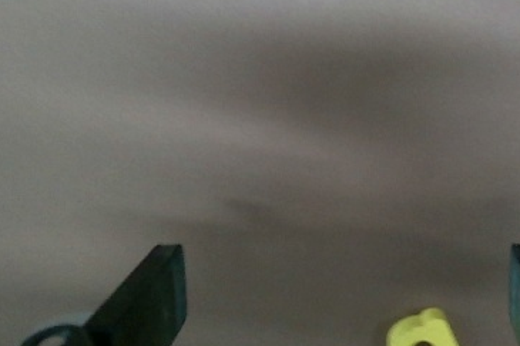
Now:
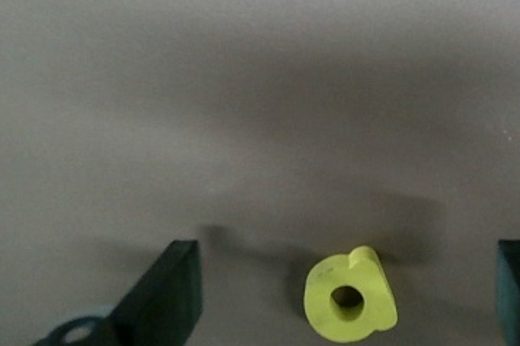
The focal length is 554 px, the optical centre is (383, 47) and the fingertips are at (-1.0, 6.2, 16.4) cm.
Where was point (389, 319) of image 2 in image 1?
out of view
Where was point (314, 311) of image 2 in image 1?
out of view
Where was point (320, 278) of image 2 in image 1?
[400, 336]
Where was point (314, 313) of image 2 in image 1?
out of view
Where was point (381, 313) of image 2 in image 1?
out of view
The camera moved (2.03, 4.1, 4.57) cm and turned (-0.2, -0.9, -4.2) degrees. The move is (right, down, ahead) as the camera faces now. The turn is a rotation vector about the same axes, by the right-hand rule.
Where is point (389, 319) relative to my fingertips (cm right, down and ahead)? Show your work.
Match in image 1: out of view, so can't triangulate
Depth ≈ 16.4 cm
Right of the camera = (x - centre x) × depth / focal length = (389 - 383) × 16.4 / 554 = 0.2 cm
Down from the camera = (y - centre y) × depth / focal length = (319 - 47) × 16.4 / 554 = 8.1 cm
From the fingertips = (right, down, depth) - fingertips = (0.2, 8.1, 16.4) - (-1.0, 6.2, 16.4) = (1.2, 1.9, 0.0) cm
If I closed now, would that point be between the fingertips? no
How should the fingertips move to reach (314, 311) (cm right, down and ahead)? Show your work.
Match in image 1: out of view, so can't triangulate
Depth ≈ 16.2 cm
Right of the camera = (x - centre x) × depth / focal length = (314 - 383) × 16.2 / 554 = -2.0 cm
Down from the camera = (y - centre y) × depth / focal length = (311 - 47) × 16.2 / 554 = 7.7 cm
From the fingertips = (right, down, depth) - fingertips = (-2.0, 7.7, 16.2) - (-1.0, 6.2, 16.4) = (-1.0, 1.5, -0.2) cm
If I closed now, would that point be between the fingertips? maybe
